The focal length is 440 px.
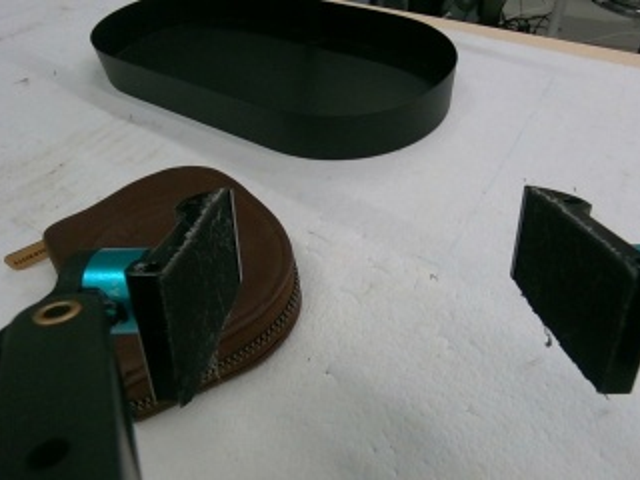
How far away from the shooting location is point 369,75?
32.1cm

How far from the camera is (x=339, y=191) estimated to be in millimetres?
234

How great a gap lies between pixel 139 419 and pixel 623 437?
0.164 metres

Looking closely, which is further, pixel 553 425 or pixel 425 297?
pixel 425 297

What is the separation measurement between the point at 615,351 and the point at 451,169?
0.176 m

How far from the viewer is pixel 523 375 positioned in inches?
6.08

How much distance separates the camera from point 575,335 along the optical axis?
8.8cm

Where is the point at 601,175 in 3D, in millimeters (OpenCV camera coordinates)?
(152, -35, 227)

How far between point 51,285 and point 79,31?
13.37 inches

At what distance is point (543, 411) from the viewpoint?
0.475 ft

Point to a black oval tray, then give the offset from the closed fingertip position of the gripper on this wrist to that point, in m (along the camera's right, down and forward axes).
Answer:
(283,81), offset (-0.042, -0.127, 0.214)

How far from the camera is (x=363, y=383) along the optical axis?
158 millimetres

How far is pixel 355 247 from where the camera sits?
0.205 meters

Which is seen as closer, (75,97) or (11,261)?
(11,261)

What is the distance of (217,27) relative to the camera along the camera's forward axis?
1.332ft

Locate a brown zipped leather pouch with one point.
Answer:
(159, 227)

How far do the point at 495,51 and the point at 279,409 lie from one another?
32.6cm

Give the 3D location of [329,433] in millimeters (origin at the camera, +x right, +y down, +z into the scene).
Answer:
(3, 66, 147)

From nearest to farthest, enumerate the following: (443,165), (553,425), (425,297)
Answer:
(553,425) < (425,297) < (443,165)
